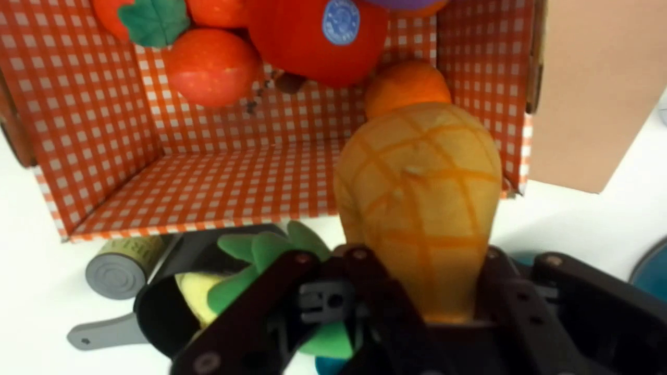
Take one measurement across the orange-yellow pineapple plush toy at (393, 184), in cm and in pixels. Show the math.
Actual size ≈ 5.8 cm
Endpoints: (335, 171), (496, 208)
Size in pixels = √((496 − 335)² + (208 − 171)²) = 165 px
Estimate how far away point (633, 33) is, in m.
0.279
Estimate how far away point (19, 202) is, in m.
0.318
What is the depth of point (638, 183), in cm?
34.8
